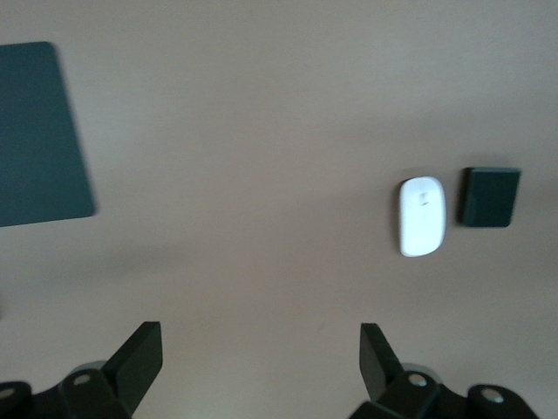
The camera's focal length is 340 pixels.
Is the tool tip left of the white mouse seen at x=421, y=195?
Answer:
Yes.
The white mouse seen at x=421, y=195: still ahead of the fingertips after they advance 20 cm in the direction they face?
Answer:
Yes.
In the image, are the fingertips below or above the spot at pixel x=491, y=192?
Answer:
Below.
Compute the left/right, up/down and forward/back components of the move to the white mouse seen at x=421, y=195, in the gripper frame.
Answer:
Right by 19.6 cm, up by 6.0 cm and forward by 29.2 cm.
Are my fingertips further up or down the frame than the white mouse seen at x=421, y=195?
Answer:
Down.
